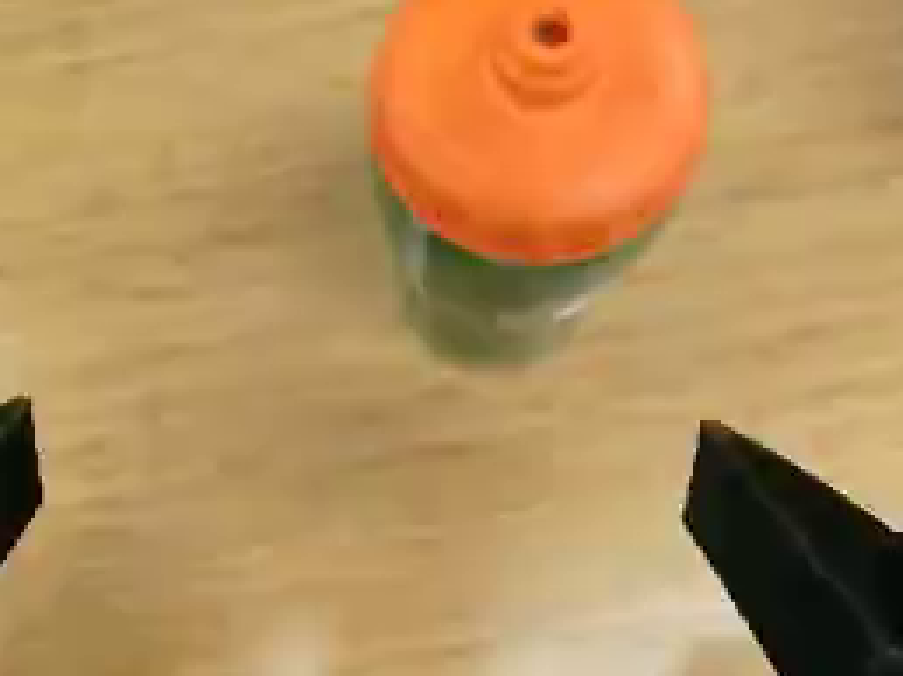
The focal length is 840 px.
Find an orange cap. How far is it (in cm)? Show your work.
Location: (533, 85)
Endpoints: (372, 99), (705, 99)
Span in pixels = 705 − 372 = 333 px
Actual span ≈ 6.7 cm
Depth = focal length × actual span / span in pixels = 840 × 6.7 / 333 = 16.9 cm
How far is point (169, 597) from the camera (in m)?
0.35
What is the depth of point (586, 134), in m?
0.16
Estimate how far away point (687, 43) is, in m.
0.17
